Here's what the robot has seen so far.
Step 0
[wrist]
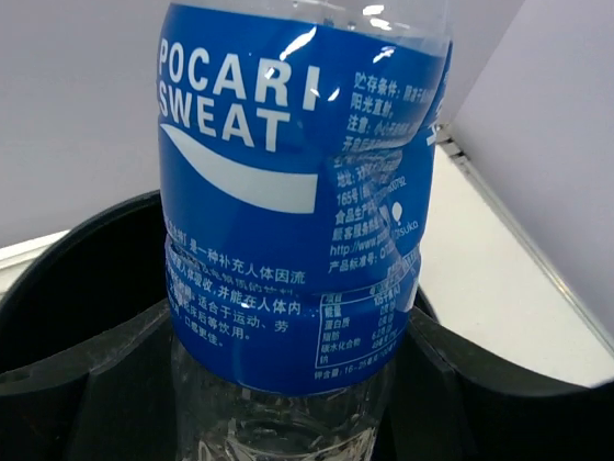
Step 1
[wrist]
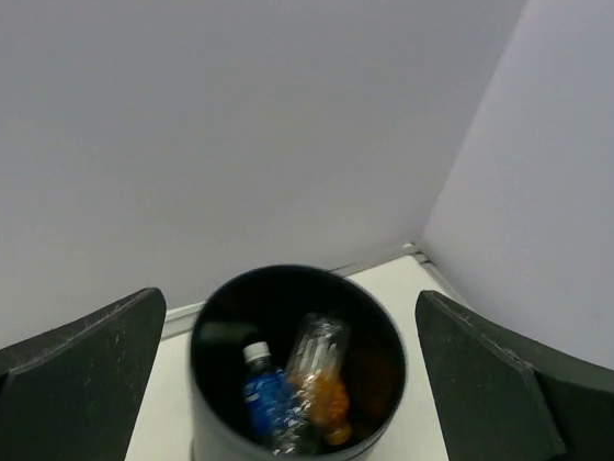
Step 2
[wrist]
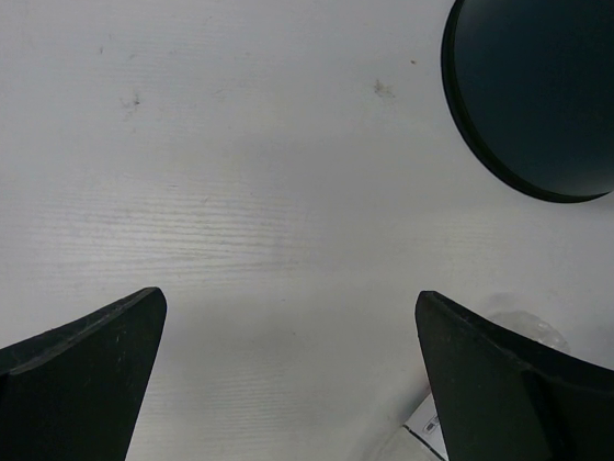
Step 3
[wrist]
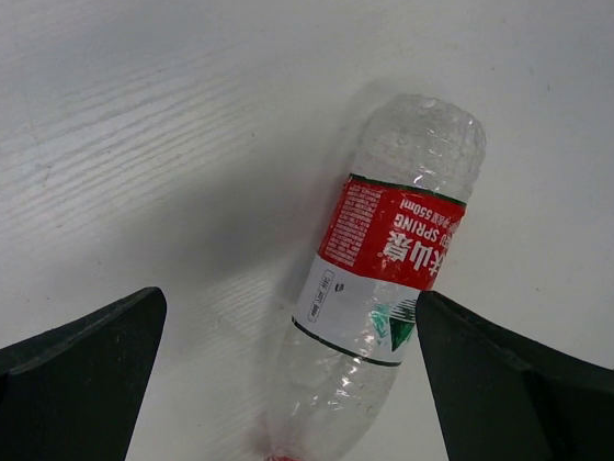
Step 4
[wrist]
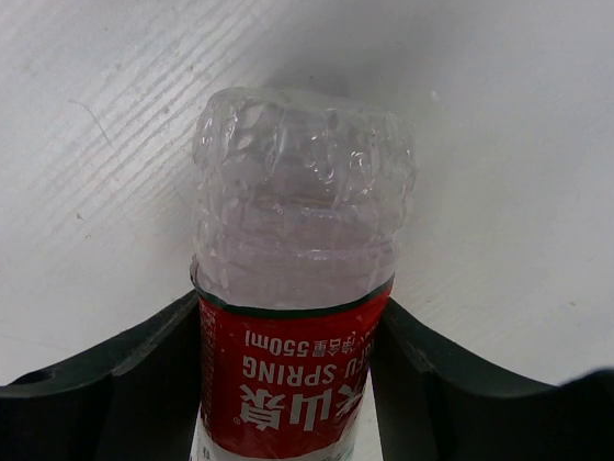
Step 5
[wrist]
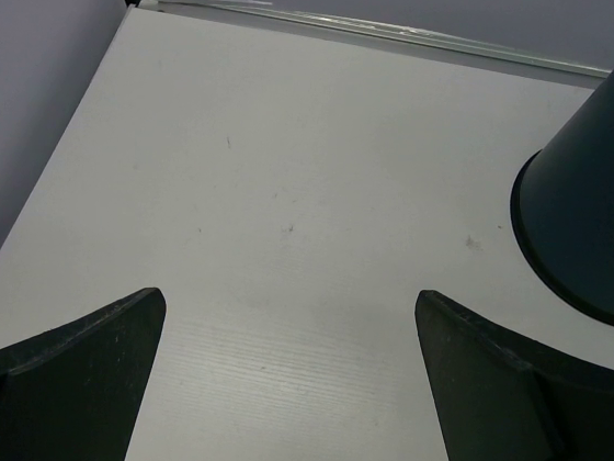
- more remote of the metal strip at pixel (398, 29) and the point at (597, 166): metal strip at pixel (398, 29)
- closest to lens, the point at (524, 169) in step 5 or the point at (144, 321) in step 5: point at (144, 321) in step 5
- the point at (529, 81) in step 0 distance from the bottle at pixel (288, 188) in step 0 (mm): 599
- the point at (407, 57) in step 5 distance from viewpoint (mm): 572
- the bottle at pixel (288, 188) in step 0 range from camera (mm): 76
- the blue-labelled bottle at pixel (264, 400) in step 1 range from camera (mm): 519
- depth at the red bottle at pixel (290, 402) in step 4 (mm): 112
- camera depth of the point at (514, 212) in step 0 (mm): 634
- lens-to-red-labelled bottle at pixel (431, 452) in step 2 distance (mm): 279
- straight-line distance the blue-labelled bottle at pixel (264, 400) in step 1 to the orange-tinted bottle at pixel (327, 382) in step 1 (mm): 80
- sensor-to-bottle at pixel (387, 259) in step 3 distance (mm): 197
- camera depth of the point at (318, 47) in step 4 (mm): 149
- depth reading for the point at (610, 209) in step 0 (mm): 524
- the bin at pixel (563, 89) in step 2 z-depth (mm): 277
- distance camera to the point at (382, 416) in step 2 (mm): 327
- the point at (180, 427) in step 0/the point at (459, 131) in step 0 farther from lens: point at (459, 131) in step 0
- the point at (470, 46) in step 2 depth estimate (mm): 333
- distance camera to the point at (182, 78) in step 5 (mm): 547
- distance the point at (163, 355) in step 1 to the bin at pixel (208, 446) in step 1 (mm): 295
